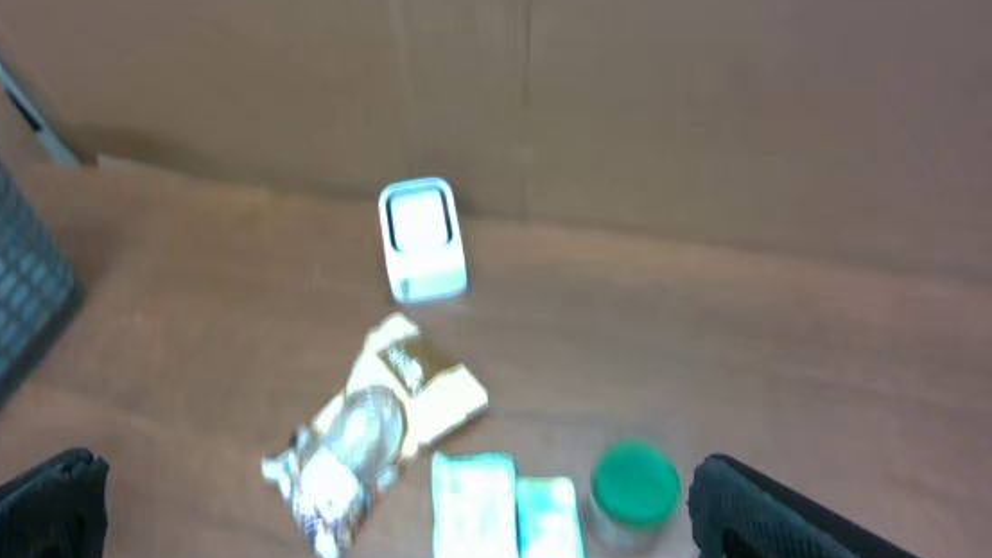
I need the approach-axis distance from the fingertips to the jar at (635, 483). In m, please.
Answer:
0.271 m
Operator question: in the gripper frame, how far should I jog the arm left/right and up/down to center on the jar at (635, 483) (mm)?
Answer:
Right by 172 mm, then down by 269 mm
